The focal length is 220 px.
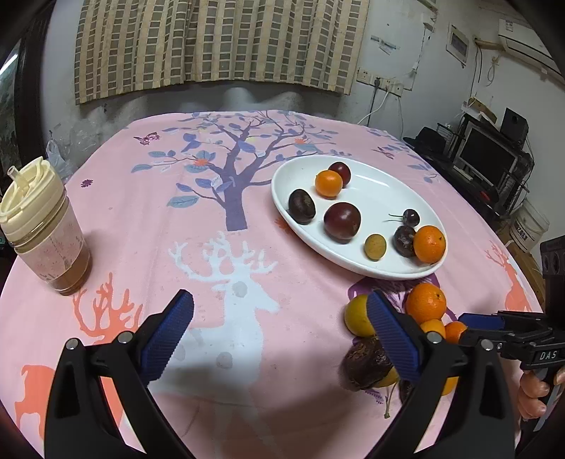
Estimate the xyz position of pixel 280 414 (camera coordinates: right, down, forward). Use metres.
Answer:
(0.001, 0.129, 0.113)

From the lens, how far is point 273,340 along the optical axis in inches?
6.23

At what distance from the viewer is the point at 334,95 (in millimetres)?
989

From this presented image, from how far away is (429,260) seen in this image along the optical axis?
7.96 inches

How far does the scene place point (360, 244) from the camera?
245 mm

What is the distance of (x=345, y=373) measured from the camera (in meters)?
0.142

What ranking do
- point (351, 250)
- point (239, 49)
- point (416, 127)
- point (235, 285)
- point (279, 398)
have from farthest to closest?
point (416, 127) → point (239, 49) → point (351, 250) → point (235, 285) → point (279, 398)

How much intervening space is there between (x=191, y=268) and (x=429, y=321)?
0.756ft

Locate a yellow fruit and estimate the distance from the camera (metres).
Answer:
[357,315], 0.156 metres

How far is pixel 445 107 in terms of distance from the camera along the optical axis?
1.006 m

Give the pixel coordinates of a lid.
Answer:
[30,200]

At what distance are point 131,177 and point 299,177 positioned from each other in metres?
0.275

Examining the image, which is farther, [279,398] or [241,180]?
[241,180]

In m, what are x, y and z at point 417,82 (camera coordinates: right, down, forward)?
(0.886, -0.959, 0.930)

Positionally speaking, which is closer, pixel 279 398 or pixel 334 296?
pixel 279 398

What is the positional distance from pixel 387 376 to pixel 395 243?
16.6 centimetres

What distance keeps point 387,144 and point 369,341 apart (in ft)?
2.136

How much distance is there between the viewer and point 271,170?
14.03 inches

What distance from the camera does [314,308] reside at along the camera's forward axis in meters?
0.185
